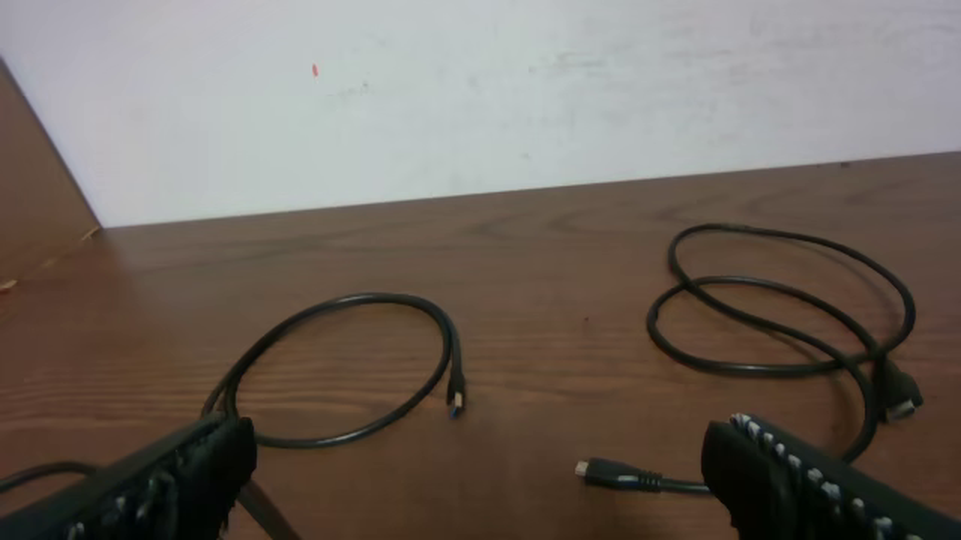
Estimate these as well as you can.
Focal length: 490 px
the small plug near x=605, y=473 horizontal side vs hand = right
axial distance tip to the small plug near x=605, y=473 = 0.122 m
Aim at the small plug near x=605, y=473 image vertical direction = down
